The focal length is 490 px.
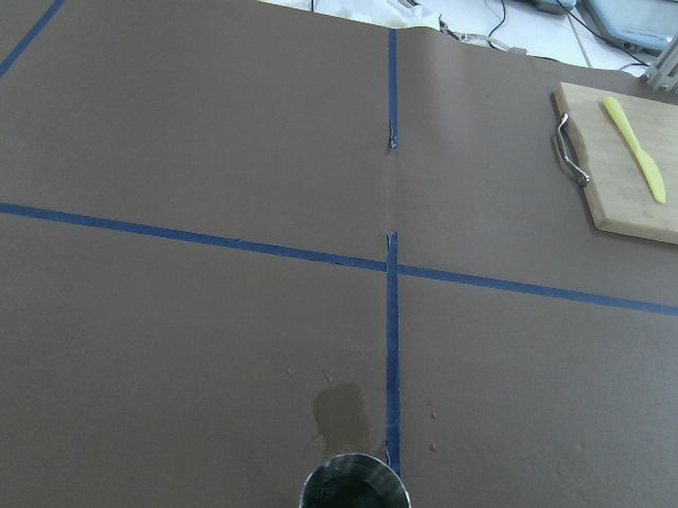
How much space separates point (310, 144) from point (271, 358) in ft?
0.781

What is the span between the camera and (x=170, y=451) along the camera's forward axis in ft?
1.024

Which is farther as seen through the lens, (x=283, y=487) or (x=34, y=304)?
(x=34, y=304)

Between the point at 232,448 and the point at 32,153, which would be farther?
the point at 32,153

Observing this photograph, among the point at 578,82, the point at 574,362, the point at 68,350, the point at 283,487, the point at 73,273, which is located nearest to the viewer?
the point at 283,487

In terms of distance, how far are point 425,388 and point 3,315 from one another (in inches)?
12.09

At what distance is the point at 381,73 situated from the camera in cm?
59.7

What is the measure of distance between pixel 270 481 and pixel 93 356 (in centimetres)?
14.9

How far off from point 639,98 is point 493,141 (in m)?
0.237

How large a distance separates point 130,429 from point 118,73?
0.379 meters

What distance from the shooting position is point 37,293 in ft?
1.183

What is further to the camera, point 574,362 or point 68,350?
point 574,362

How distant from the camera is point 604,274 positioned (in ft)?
1.523

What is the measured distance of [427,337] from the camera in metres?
0.392

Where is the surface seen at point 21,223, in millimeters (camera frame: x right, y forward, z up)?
(-254, 393, 26)

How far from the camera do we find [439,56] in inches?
25.20

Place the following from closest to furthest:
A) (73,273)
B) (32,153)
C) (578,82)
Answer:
(73,273) → (32,153) → (578,82)

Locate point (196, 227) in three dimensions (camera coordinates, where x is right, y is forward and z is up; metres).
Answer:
(-0.122, 0.419, 0.025)

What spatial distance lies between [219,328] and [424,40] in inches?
19.30

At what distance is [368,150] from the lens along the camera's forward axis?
0.512 meters

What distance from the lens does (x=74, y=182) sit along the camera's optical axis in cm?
42.6

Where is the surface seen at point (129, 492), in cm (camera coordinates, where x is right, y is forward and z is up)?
(-12.6, 29.5, -14.2)

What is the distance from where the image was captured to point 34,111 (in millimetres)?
467
